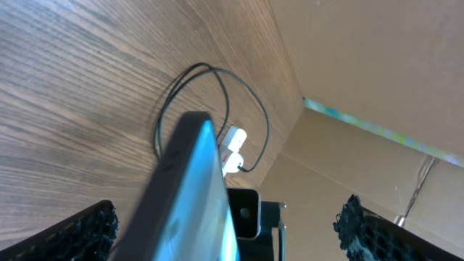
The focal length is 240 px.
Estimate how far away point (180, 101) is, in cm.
42.5
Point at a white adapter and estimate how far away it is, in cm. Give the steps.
Pixel: (235, 136)
Endpoints: (229, 172), (234, 126)
Span in pixels = sqrt((234 - 229)^2 + (172 - 126)^2) = 46 px
Real span: about 11.0 cm
Distance = focal length * real span / span in pixels = 240 * 11.0 / 46 = 57.4 cm
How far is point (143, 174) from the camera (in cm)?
42.6
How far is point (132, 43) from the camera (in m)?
0.32
